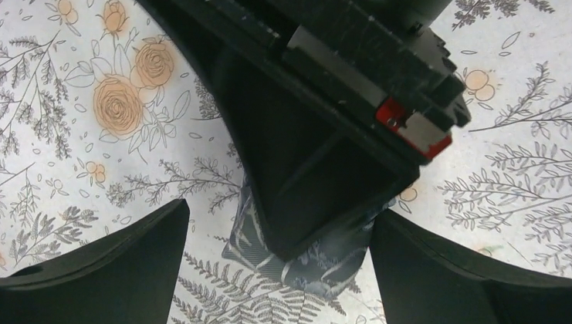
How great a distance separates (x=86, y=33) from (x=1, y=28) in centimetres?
7.3

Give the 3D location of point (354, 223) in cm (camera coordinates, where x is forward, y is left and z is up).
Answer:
(12.2, -2.5, -2.2)

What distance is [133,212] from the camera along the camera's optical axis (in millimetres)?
233

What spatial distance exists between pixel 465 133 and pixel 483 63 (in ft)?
0.113

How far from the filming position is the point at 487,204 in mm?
174

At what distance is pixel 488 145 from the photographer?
16.8 cm

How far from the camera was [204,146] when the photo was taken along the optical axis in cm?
20.9

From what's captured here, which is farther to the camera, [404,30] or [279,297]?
[279,297]

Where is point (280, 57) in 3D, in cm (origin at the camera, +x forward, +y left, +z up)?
(8.7, 0.1, 2.7)

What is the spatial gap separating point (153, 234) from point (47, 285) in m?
0.048

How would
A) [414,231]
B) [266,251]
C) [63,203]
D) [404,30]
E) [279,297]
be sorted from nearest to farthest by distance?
[404,30] → [414,231] → [266,251] → [279,297] → [63,203]

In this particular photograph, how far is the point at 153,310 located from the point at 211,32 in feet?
0.294

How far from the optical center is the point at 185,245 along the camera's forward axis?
22.8 centimetres

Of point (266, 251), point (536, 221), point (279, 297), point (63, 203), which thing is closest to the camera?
point (266, 251)

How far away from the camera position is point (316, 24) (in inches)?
2.90

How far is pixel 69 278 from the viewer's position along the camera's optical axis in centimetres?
6.7

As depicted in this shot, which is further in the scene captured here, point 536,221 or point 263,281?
point 263,281

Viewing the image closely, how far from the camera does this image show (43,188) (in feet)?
0.823

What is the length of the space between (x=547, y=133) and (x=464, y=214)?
0.180ft

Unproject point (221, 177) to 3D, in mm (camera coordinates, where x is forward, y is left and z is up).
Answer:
(210, 41, -10)

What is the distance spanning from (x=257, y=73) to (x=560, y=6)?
148 mm

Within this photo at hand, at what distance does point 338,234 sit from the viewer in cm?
12.7

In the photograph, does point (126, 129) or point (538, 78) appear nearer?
point (538, 78)
